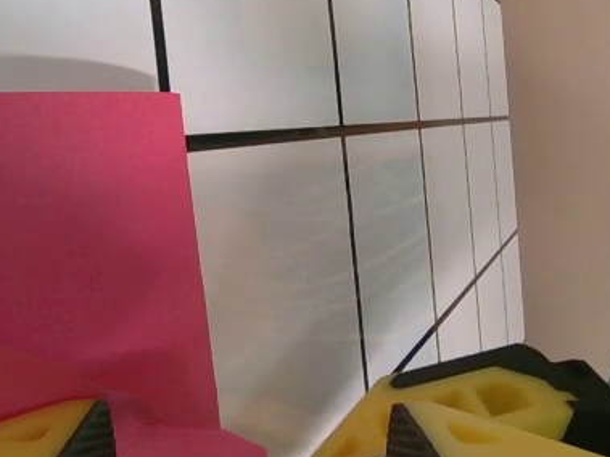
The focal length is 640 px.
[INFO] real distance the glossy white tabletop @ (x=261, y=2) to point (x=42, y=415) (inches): 5.1
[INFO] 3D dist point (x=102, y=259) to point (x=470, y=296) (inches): 12.7
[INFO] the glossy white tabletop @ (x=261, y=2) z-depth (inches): 6.9
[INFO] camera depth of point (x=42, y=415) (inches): 3.2
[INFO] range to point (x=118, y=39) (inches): 4.8
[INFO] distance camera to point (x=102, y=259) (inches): 4.3
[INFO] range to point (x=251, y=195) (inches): 6.6
